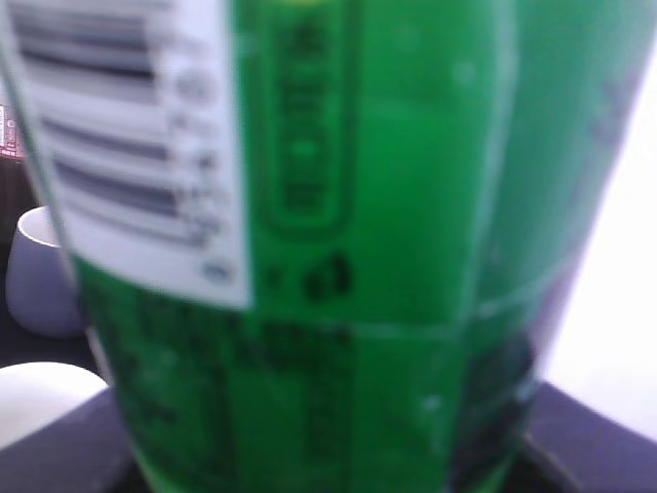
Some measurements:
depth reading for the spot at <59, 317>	14.7 inches.
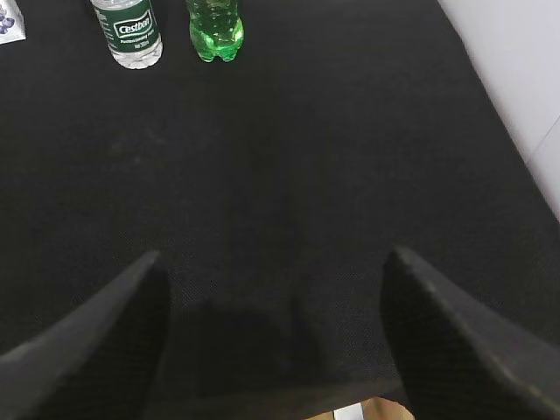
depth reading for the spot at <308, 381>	11.6 inches.
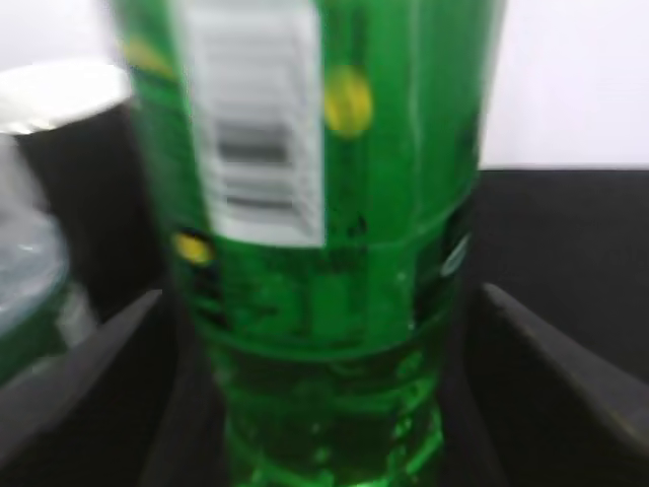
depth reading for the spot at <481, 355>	3.9 inches.
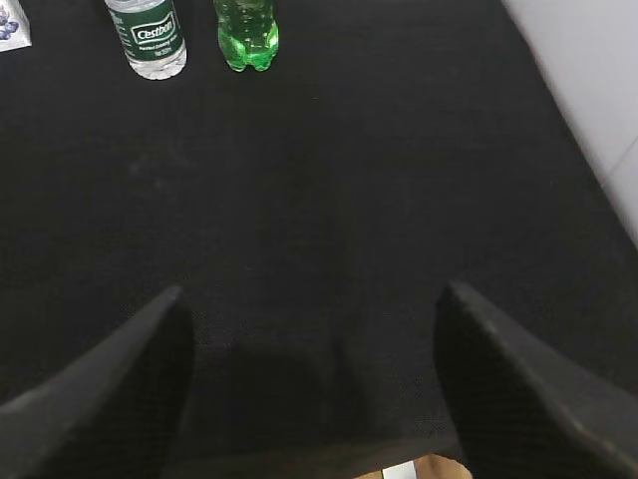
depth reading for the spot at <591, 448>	2.4 inches.
